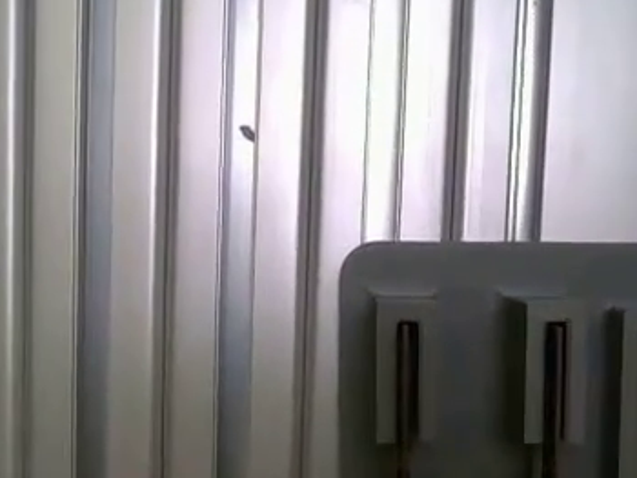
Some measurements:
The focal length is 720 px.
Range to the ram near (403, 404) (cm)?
About 17.0 cm.
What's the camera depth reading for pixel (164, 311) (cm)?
About 20.2 cm.
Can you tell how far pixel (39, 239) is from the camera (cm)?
About 20.4 cm.
